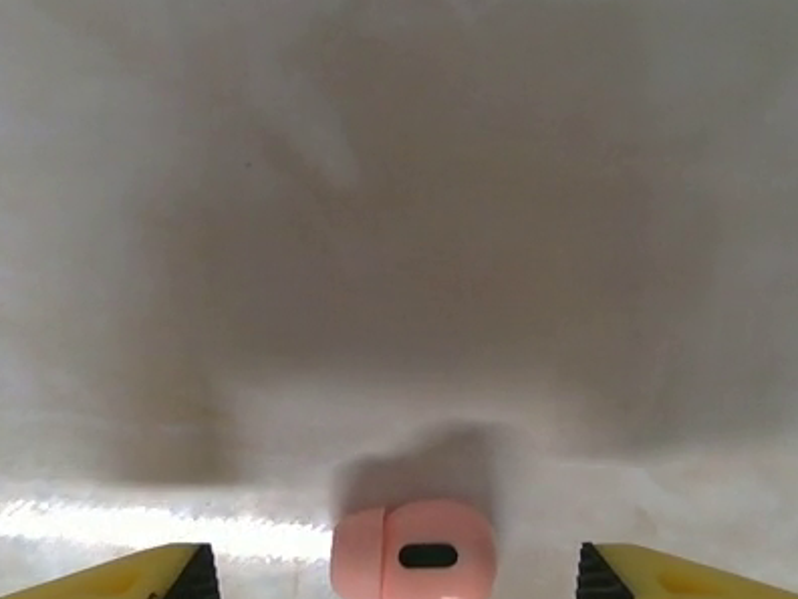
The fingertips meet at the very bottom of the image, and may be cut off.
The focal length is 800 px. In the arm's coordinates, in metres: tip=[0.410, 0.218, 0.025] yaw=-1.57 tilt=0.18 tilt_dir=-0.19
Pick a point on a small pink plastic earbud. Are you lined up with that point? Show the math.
Small pink plastic earbud: at (420, 561)
Where the gripper would land: (399, 561)
Error right in the image ≈ 0.003 m
Error up in the image ≈ 0.001 m
Image right, in the arm's axes = (cos(yaw), sin(yaw)) = (cos(-1.57), sin(-1.57)) = (0.001, -1.000)
Image up, in the arm's axes = (-sin(yaw), cos(yaw)) = (1.000, 0.001)
Move = error right · image right + error up · image up = 0.003 · (0.001, -1.000) + 0.001 · (1.000, 0.001) = (0.001, -0.003) m
Goal = tip + move = (0.410, 0.218) + (0.001, -0.003) = (0.411, 0.215) m
Distance to move = √(0.001² + (-0.003)²) = 0.003 m
Lined up (within 0.02 m)? 0.003 < 0.02, so yes
